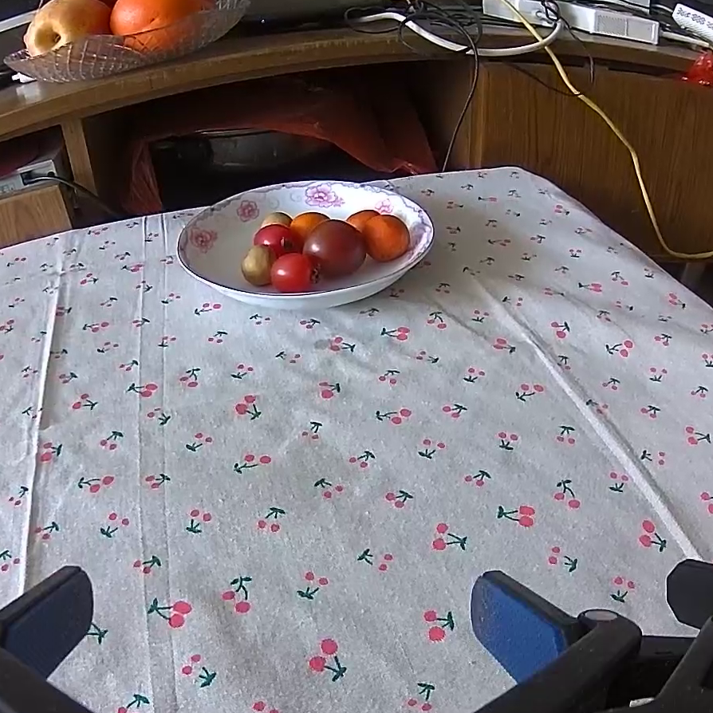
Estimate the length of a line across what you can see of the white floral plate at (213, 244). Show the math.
True size: about 17.6 cm
Edges: (177, 245), (431, 245)
Size in pixels = 431 - 177 = 254 px
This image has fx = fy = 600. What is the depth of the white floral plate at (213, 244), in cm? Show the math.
Depth = focal length * true size / size in pixels = 600 * 17.6 / 254 = 41.6 cm
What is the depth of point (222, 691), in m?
0.207
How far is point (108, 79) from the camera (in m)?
0.449
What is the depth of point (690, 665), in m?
0.063
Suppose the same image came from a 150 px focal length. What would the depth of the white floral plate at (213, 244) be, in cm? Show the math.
Depth = focal length * true size / size in pixels = 150 * 17.6 / 254 = 10.4 cm
